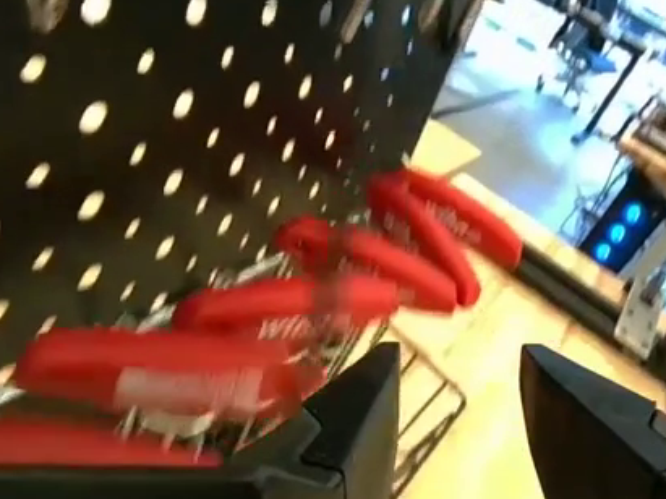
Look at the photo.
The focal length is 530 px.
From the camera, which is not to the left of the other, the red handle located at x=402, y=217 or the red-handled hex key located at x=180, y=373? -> the red handle
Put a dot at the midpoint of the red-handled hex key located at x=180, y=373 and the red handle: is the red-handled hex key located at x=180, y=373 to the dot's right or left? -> left
